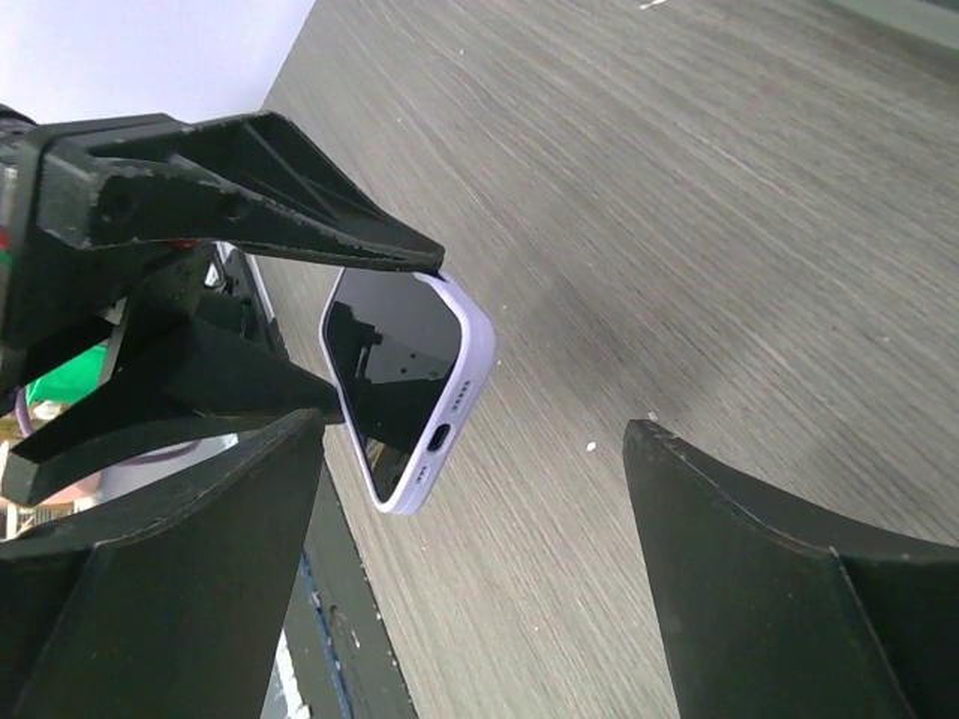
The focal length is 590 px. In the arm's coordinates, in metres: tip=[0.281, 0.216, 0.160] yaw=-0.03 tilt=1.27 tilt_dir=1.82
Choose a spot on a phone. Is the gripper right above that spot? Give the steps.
Phone: at (408, 343)
Where the gripper would land: (699, 473)
Gap right in the image ≈ -0.050 m
Gap up in the image ≈ 0.039 m
Image right, in the arm's axes = (cos(yaw), sin(yaw)) = (cos(-0.03), sin(-0.03)) = (1.000, -0.030)
Image up, in the arm's axes = (-sin(yaw), cos(yaw)) = (0.030, 1.000)
Move = gap right × image right + gap up × image up = -0.050 × (1.000, -0.030) + 0.039 × (0.030, 1.000) = (-0.049, 0.041) m
Target = tip + move = (0.281, 0.216) + (-0.049, 0.041) = (0.232, 0.257) m
Distance to move = √((-0.049)² + 0.041²) = 0.064 m
Lined up (within 0.02 m)? 0.064 ≥ 0.02, so no
